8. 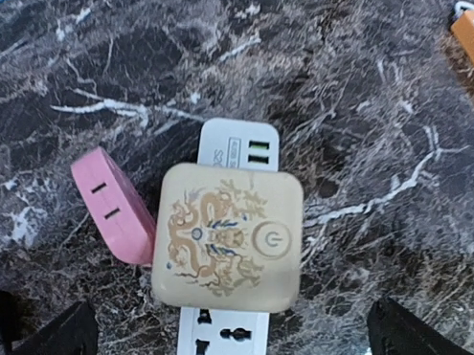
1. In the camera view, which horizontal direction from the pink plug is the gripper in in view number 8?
Right.
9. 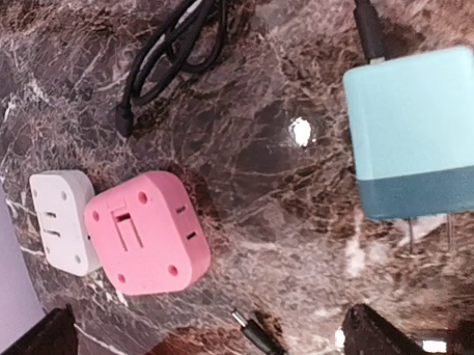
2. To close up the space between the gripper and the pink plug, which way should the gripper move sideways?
Left.
